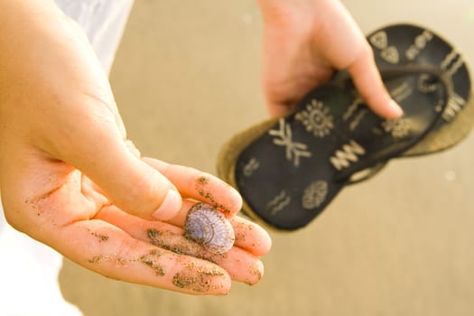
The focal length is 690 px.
<question>What's the depth to the black flip-flop near column 348, row 131?
[A] 1.193 metres
[B] 0.644 metres</question>
<answer>[B] 0.644 metres</answer>
<question>Not the length, the width: how wide is the black flip-flop near column 348, row 131?
[A] 0.133 metres
[B] 0.089 metres</question>
<answer>[B] 0.089 metres</answer>
<question>How long do you think the black flip-flop near column 348, row 131 is?
[A] 0.347 metres
[B] 0.159 metres
[C] 0.108 metres
[D] 0.235 metres</question>
<answer>[D] 0.235 metres</answer>
